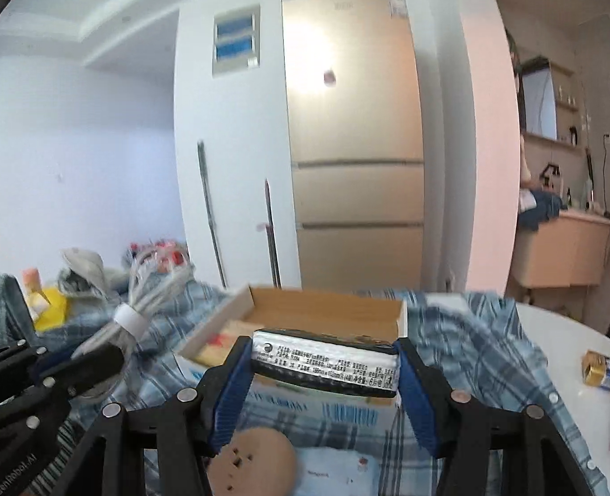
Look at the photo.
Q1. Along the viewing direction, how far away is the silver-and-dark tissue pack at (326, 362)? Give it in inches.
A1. approximately 4.1 inches

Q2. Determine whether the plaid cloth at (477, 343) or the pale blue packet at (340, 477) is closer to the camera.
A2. the pale blue packet

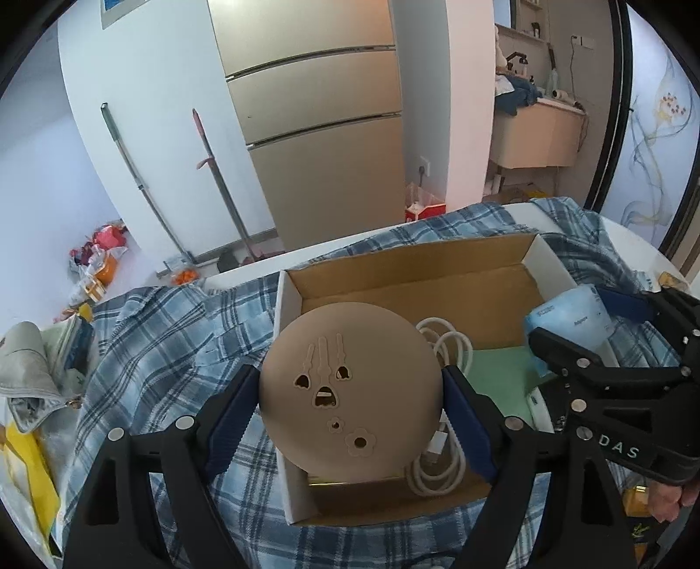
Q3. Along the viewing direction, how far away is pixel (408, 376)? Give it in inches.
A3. approximately 4.0 inches

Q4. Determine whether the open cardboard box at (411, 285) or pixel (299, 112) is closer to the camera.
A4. the open cardboard box at (411, 285)

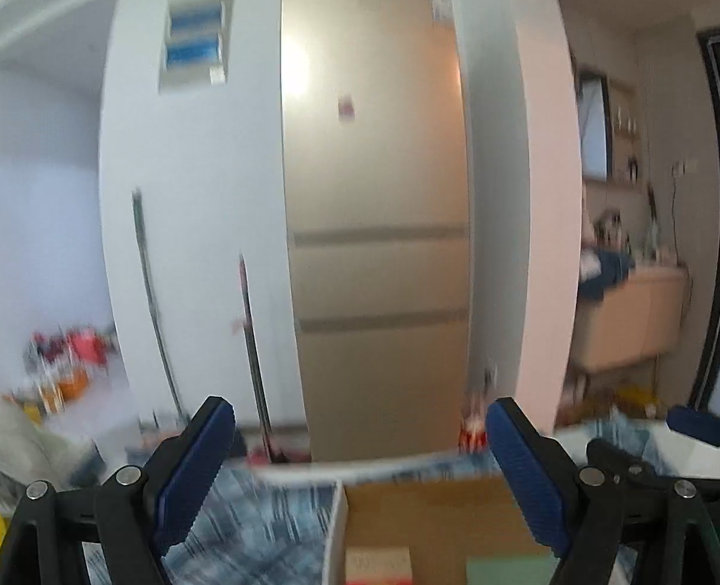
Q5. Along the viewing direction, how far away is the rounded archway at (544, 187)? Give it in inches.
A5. approximately 42.9 inches

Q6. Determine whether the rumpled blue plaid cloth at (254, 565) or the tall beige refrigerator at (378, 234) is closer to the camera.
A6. the rumpled blue plaid cloth

